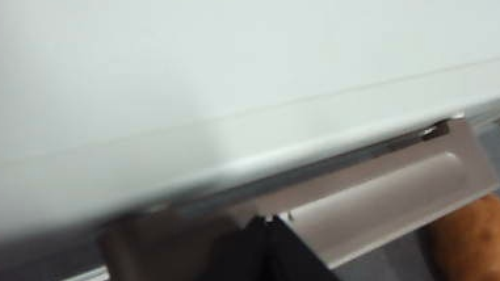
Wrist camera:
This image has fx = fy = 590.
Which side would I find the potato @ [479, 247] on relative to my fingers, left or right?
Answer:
right
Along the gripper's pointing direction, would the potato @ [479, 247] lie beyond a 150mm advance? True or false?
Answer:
true
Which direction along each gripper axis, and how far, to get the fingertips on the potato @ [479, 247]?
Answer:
144mm to the right / 154mm down / 243mm forward
